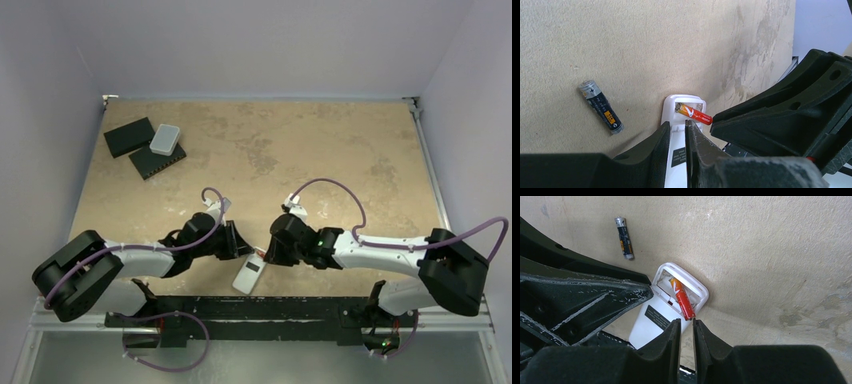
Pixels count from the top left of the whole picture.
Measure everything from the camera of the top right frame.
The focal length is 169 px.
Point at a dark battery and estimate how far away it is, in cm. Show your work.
Location: (600, 106)
Opposite edges: (583, 81), (619, 132)
Span in pixels = √((619 - 583)² + (132 - 81)²) = 62 px
Actual span ≈ 4.2 cm
Distance = focal length × actual span / span in pixels = 169 × 4.2 / 62 = 11.4 cm
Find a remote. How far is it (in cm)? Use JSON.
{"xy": [670, 107], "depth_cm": 15.5}
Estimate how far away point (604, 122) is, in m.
0.123
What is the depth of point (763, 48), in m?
0.349
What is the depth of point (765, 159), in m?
0.033
